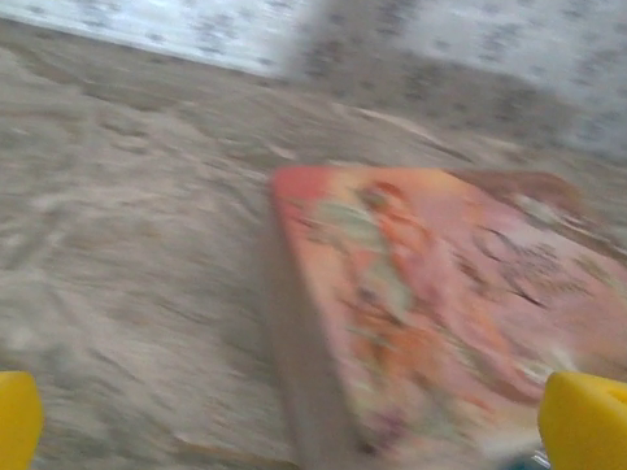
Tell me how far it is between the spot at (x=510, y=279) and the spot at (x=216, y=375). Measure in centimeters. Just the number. 18.3
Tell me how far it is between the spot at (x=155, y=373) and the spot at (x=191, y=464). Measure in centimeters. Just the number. 5.5
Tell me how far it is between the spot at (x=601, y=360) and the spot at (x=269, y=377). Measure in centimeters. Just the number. 18.5
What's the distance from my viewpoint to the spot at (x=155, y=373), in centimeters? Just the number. 29.2
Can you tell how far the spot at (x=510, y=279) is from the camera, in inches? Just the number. 12.1
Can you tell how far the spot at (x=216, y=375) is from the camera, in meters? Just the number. 0.302
